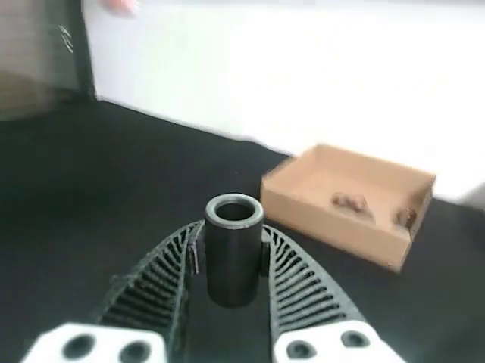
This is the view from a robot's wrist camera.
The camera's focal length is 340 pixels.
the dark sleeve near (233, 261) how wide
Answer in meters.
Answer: 0.02 m
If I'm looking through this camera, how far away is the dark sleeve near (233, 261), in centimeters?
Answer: 11 cm
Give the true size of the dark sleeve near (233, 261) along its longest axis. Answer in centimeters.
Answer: 4 cm
